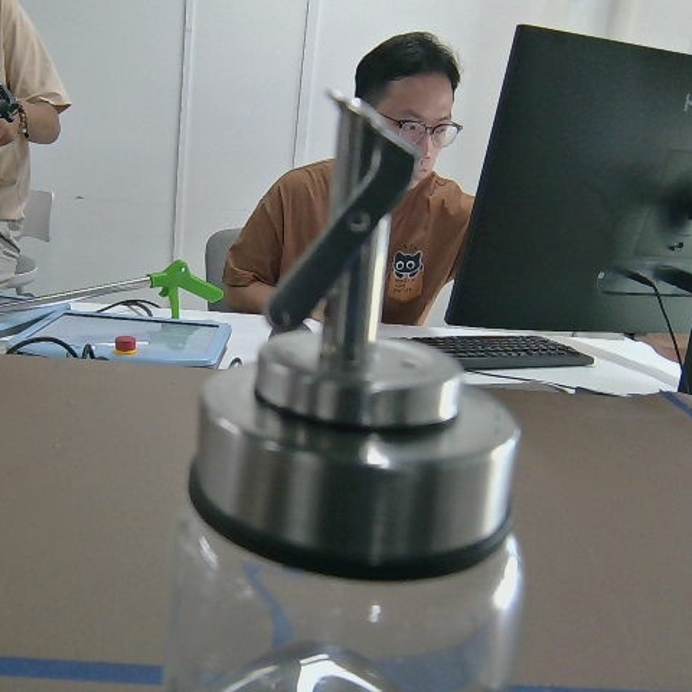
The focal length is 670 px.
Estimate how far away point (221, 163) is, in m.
2.45
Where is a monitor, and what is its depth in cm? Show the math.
Position in the image: (600, 159)
Opposite edges: (578, 330), (626, 44)
Size in the image = sqrt((626 - 578)**2 + (330 - 44)**2) = 290 px
Real size ~ 31.4 cm
Distance from the camera = focal length * real size / size in the image = 670 * 31.4 / 290 = 72.5 cm
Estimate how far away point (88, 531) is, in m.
0.36
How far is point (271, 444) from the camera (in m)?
0.09
